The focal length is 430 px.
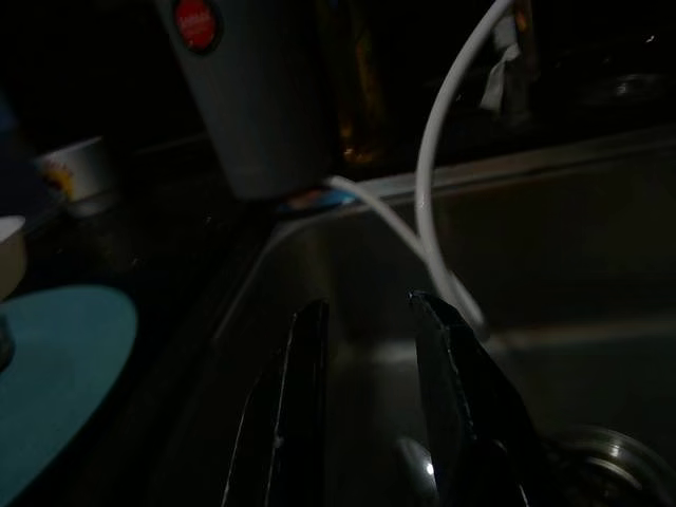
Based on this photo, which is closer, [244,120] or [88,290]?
[88,290]

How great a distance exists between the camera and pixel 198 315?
27.0 cm

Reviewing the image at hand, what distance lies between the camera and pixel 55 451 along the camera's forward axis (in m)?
0.172

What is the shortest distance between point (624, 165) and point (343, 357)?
0.312m

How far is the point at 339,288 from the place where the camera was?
17.10 inches

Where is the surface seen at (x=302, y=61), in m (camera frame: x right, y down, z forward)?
(-0.031, -0.158, 0.363)

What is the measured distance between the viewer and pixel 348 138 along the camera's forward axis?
432 millimetres

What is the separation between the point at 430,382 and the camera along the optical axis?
0.088 metres

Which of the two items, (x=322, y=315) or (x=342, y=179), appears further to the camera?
(x=342, y=179)

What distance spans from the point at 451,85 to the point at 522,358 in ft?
0.917

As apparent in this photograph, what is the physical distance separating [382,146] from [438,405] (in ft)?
1.255

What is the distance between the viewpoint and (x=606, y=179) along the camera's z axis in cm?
35.7

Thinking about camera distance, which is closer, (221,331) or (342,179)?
(221,331)

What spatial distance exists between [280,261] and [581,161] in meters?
0.270

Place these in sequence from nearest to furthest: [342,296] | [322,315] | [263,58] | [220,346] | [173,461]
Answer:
[322,315], [173,461], [220,346], [263,58], [342,296]

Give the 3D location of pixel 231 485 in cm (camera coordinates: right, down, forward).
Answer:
(-1.5, 3.4, 6.1)

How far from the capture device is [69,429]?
0.591 feet

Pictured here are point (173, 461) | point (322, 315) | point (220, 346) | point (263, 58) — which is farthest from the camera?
point (263, 58)

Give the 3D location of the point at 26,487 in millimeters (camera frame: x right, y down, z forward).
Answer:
(-115, 89, 159)

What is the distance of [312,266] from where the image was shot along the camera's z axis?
1.378 feet

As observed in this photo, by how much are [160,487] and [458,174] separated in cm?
32.2

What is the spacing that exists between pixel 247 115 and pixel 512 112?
0.817 feet

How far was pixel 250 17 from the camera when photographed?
326 millimetres
